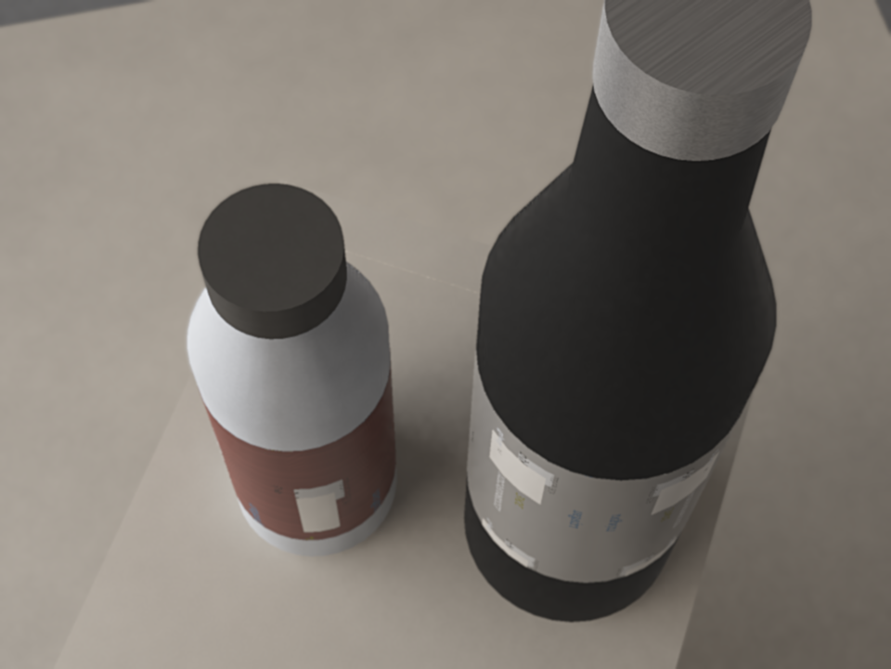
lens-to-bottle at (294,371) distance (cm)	31.5
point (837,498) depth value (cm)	83.9
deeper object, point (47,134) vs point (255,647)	point (47,134)
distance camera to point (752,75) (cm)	20.6
